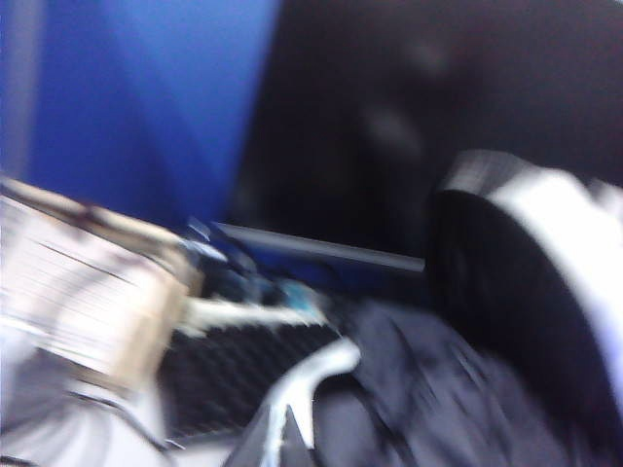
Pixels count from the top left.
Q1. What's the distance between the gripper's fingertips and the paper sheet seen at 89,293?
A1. 37.6 centimetres

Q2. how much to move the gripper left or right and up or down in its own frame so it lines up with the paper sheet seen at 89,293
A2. left by 20.6 centimetres, then down by 16.7 centimetres

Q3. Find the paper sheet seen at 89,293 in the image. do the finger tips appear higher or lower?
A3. lower

